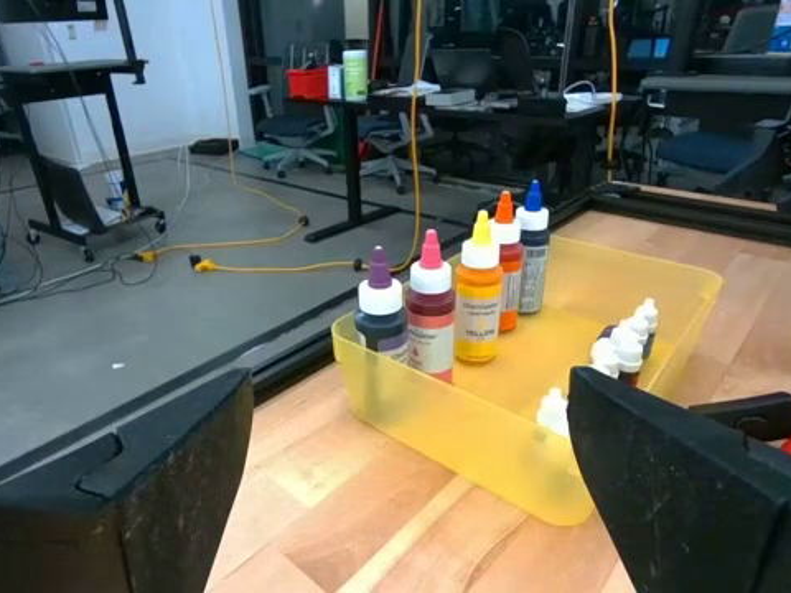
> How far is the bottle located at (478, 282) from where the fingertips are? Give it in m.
0.294
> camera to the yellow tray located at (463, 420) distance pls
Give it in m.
0.302
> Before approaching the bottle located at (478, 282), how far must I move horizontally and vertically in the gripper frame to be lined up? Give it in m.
right by 0.073, then down by 0.065
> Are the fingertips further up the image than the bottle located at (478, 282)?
no
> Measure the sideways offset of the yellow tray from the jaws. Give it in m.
right by 0.046
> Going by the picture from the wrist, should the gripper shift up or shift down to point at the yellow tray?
down
